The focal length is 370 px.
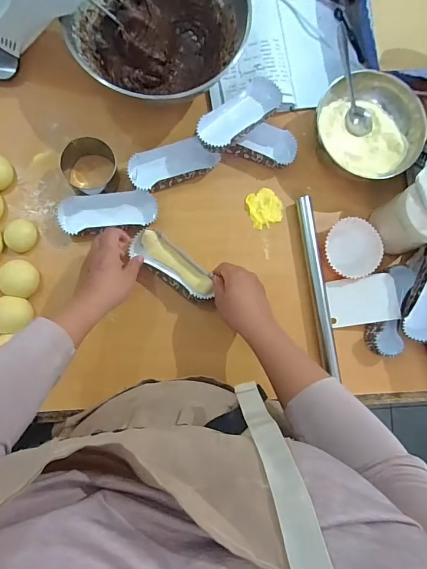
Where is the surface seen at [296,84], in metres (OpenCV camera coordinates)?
(0.140, -0.338, 0.655)

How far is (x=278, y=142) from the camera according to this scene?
0.63 metres

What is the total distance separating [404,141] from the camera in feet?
2.05

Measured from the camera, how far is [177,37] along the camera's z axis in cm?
64.4

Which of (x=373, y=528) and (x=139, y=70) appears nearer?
(x=373, y=528)

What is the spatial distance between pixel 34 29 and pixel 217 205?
0.36m

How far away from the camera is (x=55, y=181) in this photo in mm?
579

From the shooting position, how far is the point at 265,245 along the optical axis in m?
0.61

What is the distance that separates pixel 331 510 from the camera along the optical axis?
0.645 feet

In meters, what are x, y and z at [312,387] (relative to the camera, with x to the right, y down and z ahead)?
(0.110, 0.116, 0.414)

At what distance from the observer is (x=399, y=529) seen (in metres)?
0.20

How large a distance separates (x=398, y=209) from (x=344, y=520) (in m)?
0.48

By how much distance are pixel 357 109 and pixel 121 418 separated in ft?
1.90

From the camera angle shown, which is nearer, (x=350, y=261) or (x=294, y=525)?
(x=294, y=525)

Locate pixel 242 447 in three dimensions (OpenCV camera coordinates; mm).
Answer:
(19, 109, 241)

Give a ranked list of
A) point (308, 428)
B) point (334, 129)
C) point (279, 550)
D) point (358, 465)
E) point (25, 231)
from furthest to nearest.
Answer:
1. point (334, 129)
2. point (25, 231)
3. point (308, 428)
4. point (358, 465)
5. point (279, 550)

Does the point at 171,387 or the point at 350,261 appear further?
the point at 350,261

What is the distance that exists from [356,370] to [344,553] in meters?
0.44

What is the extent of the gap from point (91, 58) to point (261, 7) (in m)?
0.30

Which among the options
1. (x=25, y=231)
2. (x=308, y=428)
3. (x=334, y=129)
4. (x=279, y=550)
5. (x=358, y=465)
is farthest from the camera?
(x=334, y=129)

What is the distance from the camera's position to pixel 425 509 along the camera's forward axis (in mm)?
287

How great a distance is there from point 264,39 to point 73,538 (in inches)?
28.62

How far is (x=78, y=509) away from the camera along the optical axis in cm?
18.0
